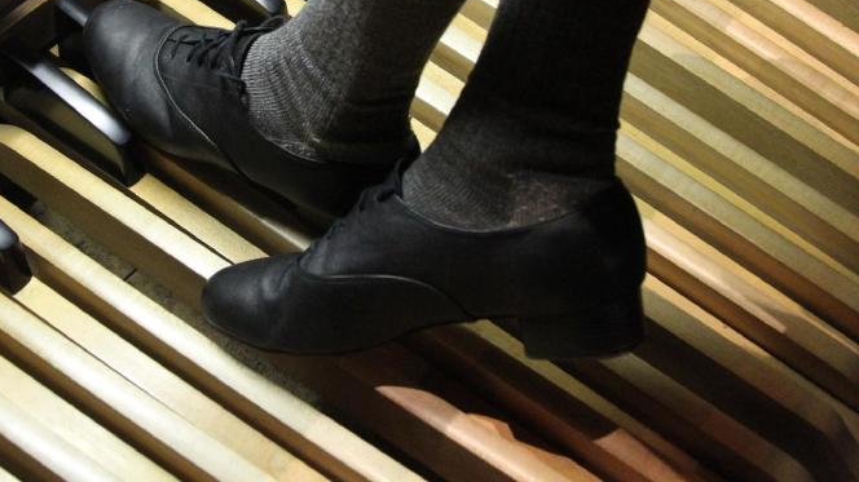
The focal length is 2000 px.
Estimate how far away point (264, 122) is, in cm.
129.4
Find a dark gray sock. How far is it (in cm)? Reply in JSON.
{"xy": [547, 69], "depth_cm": 115.3}
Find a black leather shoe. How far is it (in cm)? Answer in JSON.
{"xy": [444, 282], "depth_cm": 121.4}
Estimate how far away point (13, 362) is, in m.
1.284
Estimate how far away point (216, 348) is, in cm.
130.4
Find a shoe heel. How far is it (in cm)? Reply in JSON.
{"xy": [585, 331], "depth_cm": 119.5}
